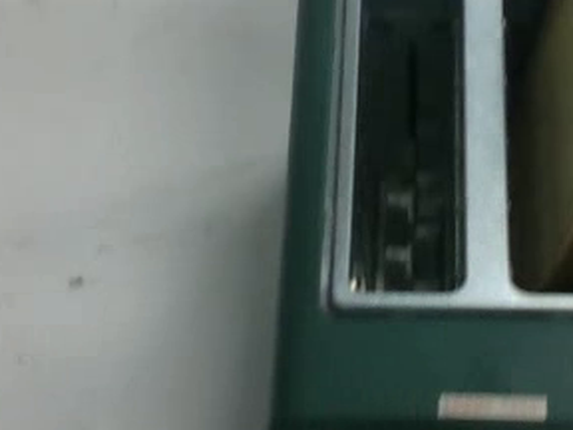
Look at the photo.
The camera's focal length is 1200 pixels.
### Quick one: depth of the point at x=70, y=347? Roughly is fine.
54 centimetres

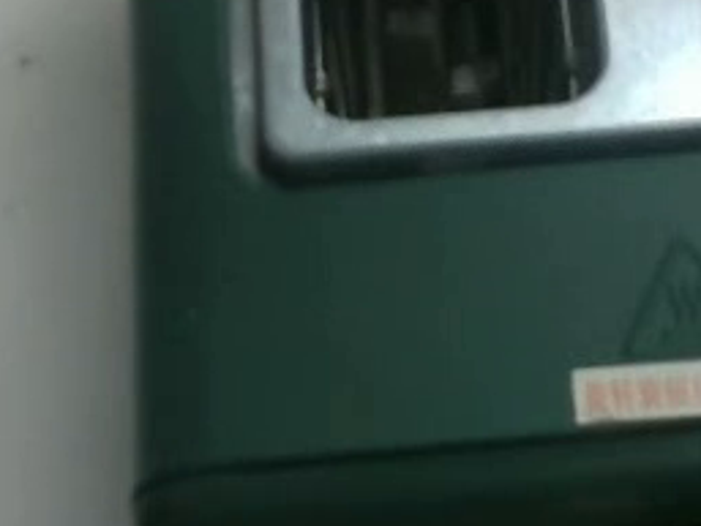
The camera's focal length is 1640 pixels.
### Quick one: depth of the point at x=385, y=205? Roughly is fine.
19 centimetres

